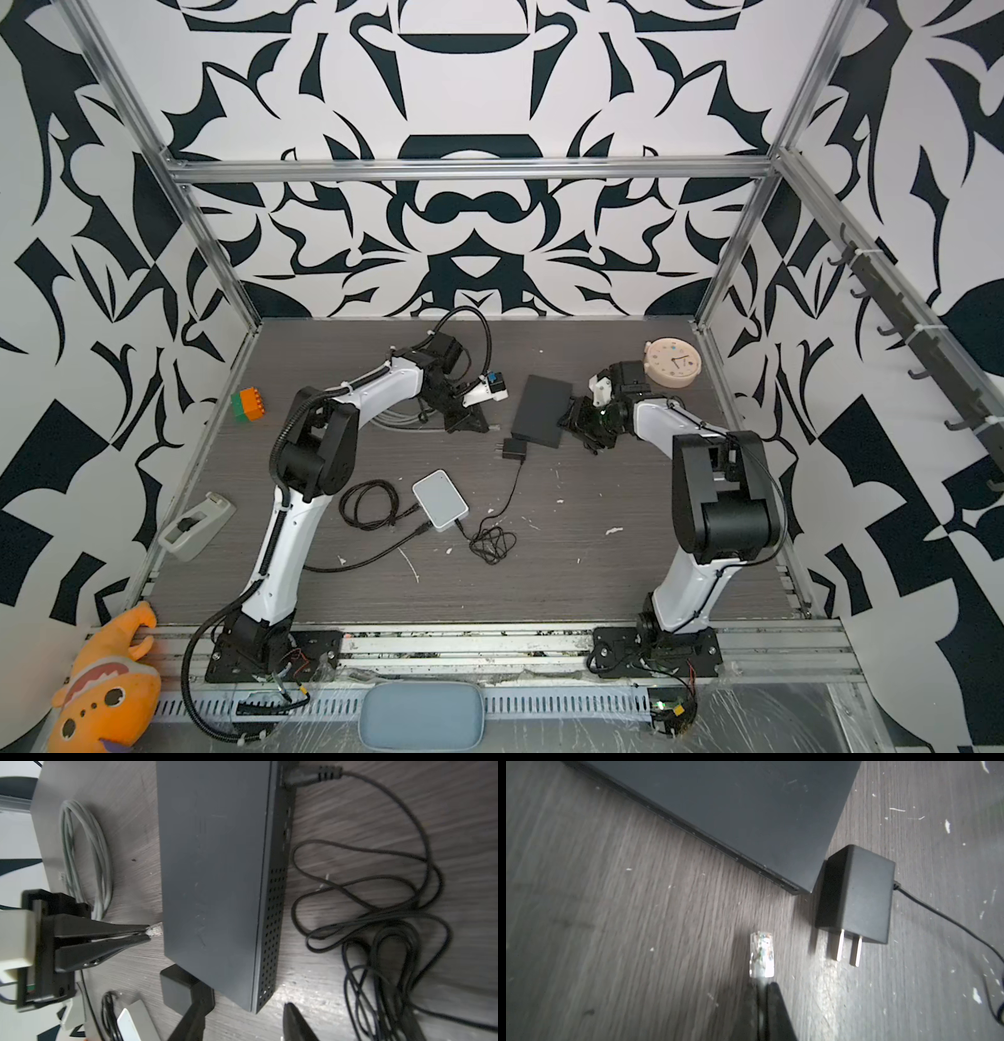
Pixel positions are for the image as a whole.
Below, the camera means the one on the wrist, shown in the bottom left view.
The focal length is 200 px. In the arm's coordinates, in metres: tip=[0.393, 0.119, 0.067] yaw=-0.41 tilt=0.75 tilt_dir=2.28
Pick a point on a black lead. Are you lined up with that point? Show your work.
Black lead: pixel (311, 774)
Where the gripper would land if lowered straight down: (288, 969)
Gap right in the picture ≈ 0.019 m
Gap up in the picture ≈ 0.103 m
Picture right, in the arm's axes = (cos(yaw), sin(yaw)) = (cos(-0.41), sin(-0.41)) = (0.917, -0.399)
Picture up, in the arm's axes = (-sin(yaw), cos(yaw)) = (0.399, 0.917)
Move = gap right × picture right + gap up × picture up = 0.019 × (0.917, -0.399) + 0.103 × (0.399, 0.917) = (0.059, 0.087) m
New position = tip + move = (0.393, 0.119) + (0.059, 0.087) = (0.452, 0.206) m
Length of the move = √(0.059² + 0.087²) = 0.105 m
Lined up (within 0.02 m)? 0.105 ≥ 0.02, so no
